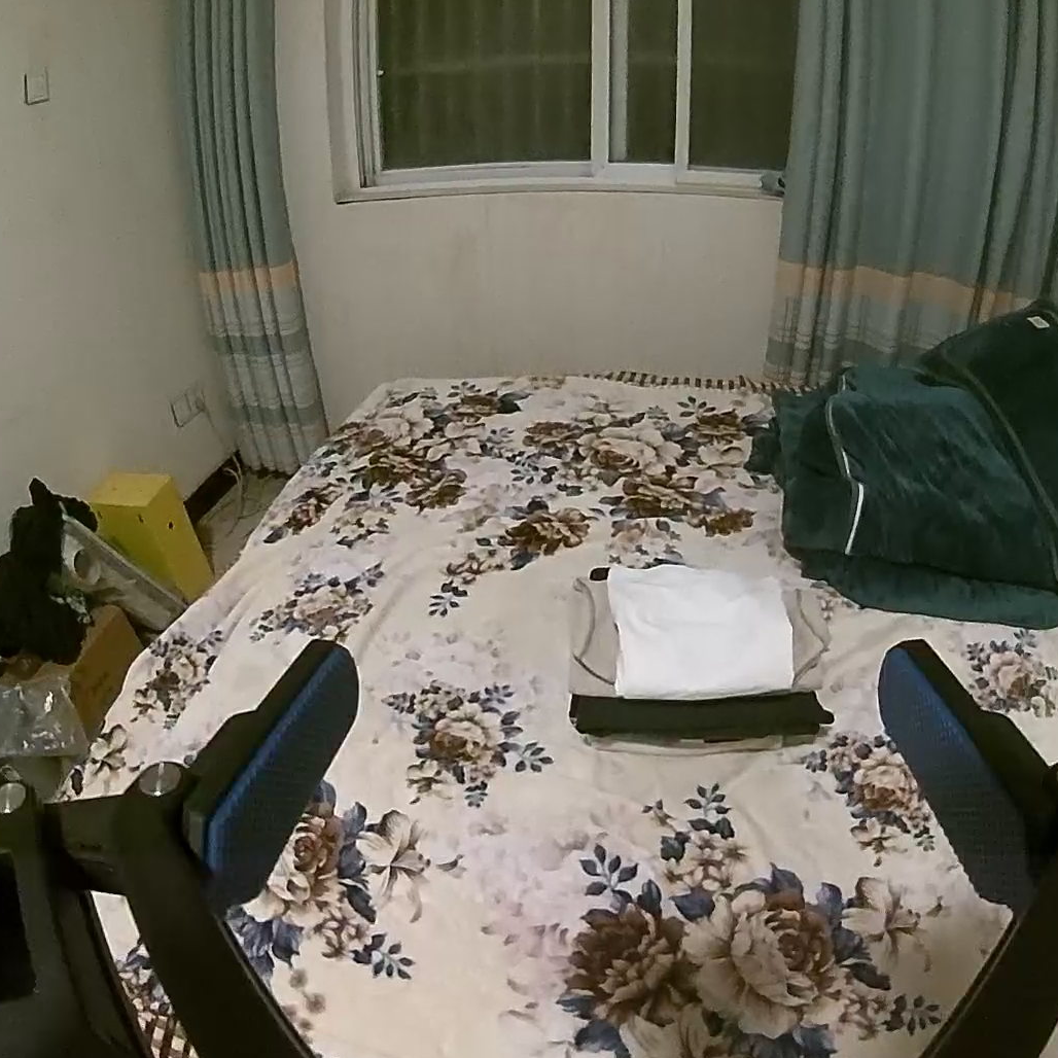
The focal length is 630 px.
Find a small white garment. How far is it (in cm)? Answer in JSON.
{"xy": [694, 631], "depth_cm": 74.3}
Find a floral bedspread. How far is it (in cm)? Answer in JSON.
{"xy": [494, 905], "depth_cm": 56.0}
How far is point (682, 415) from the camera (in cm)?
149.0
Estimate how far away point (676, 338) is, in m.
1.747
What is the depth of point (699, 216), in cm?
157.8
